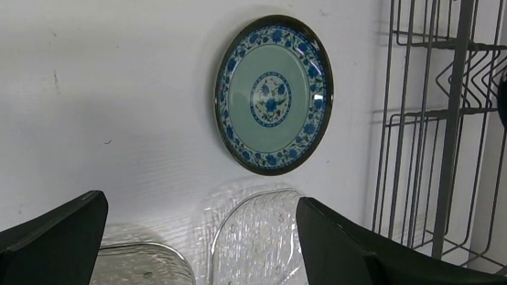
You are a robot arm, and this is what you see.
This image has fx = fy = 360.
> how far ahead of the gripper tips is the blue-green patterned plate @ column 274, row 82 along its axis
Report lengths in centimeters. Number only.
20.4
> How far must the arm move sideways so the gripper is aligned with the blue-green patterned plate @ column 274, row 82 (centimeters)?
right by 6.3
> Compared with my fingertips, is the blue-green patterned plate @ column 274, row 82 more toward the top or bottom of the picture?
top
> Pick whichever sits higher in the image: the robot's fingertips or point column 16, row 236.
the robot's fingertips
